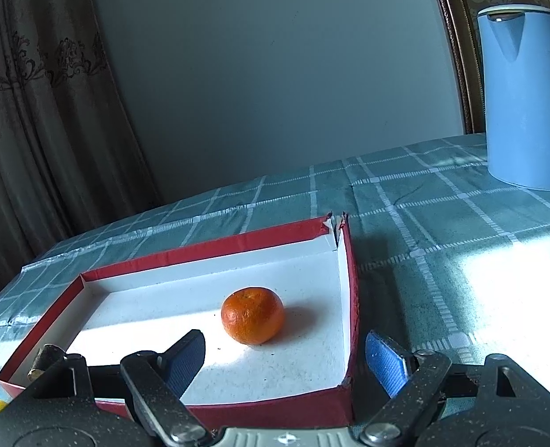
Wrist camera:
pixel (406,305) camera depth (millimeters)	214
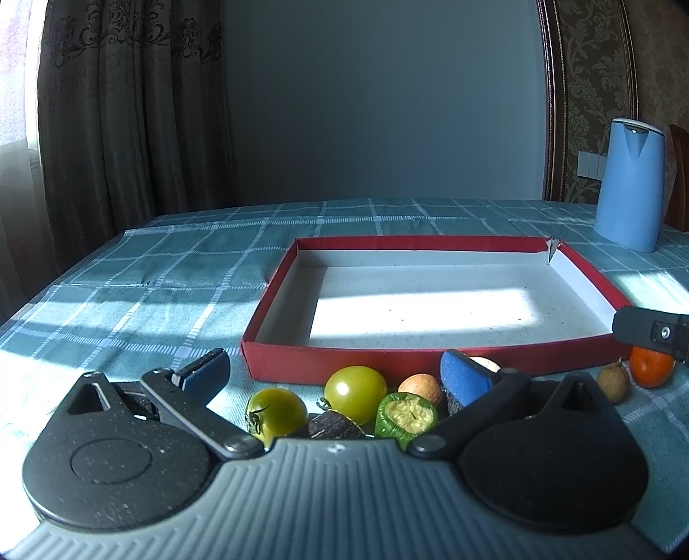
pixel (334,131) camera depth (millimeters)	1108
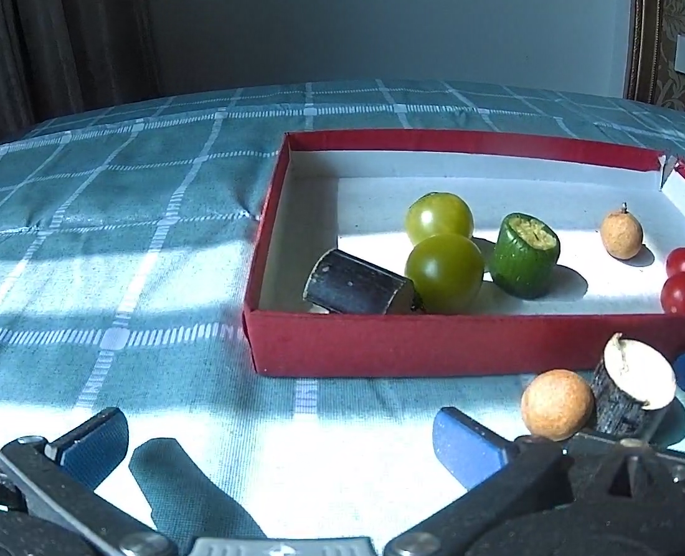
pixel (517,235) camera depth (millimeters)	204
